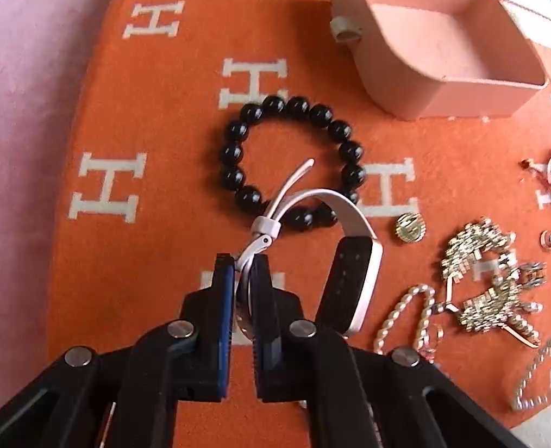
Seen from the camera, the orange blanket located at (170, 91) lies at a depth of 208 millimeters.
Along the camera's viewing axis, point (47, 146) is 319 millimeters out.
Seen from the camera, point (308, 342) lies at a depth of 73 millimeters.
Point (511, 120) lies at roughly 236 millimeters from the camera.
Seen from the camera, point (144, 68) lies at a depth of 211 millimeters.
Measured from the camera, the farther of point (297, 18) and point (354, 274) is point (297, 18).
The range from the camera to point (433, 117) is 225 millimeters.
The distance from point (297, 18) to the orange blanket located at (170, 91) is 125 millimeters.
